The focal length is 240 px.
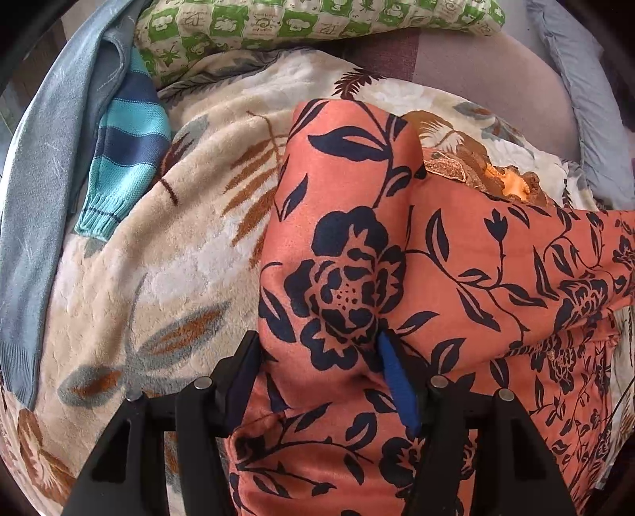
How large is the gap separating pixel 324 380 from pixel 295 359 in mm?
17

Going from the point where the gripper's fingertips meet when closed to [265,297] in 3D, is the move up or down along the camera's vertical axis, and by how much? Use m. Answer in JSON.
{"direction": "up", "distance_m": 0.023}

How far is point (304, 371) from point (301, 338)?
0.016 metres

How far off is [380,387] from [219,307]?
0.329 ft

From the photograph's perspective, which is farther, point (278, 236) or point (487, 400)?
point (278, 236)

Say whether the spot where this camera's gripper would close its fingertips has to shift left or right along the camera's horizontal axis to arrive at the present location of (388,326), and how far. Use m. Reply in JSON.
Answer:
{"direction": "right", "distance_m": 0.038}

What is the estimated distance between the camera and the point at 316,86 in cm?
21.2

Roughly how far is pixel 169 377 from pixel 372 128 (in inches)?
6.91

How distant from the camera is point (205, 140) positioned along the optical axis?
0.539 feet

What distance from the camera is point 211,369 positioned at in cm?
11.7

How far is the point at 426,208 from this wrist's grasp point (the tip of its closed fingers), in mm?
102

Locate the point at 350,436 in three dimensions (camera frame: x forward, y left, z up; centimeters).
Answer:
(10.5, -1.7, -8.5)

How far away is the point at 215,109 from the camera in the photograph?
6.65 inches

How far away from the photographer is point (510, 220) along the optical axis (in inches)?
5.20

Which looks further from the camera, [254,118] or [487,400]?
[254,118]

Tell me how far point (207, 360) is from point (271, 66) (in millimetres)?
296

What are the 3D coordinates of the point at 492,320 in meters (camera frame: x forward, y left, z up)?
(0.119, -0.107, -0.029)

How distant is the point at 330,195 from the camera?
108 millimetres

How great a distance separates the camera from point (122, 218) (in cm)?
14.6

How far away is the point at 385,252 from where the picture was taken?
0.115 m

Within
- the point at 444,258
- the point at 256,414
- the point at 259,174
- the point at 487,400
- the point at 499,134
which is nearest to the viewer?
the point at 487,400

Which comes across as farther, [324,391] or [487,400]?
[324,391]

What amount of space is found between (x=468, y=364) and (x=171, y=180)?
0.780ft

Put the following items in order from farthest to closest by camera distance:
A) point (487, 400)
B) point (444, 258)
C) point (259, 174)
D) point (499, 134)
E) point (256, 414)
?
1. point (499, 134)
2. point (259, 174)
3. point (444, 258)
4. point (256, 414)
5. point (487, 400)

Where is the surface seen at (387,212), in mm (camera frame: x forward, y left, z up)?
(112, -34, 29)

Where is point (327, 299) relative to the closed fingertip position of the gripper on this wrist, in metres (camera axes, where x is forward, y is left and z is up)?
(-0.022, -0.005, 0.023)

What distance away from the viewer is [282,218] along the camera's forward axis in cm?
11.4
